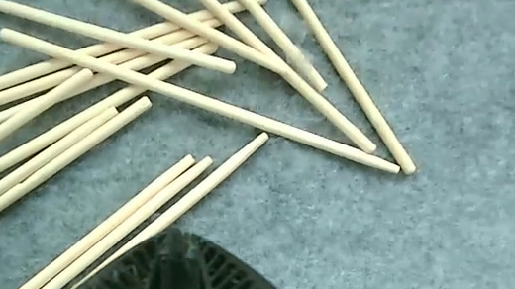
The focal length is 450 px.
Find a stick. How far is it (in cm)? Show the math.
Position in the image: (19, 39)
Endpoints: (1, 32), (398, 170)
Size in pixels = √((398 - 1)² + (170 - 32)²) = 420 px
Physical size ≈ 19.3 cm
Depth = focal length · physical size / size in pixels = 450 · 19.3 / 420 = 20.7 cm
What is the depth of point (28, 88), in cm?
20.2
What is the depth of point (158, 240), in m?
0.115
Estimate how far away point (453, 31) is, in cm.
21.8
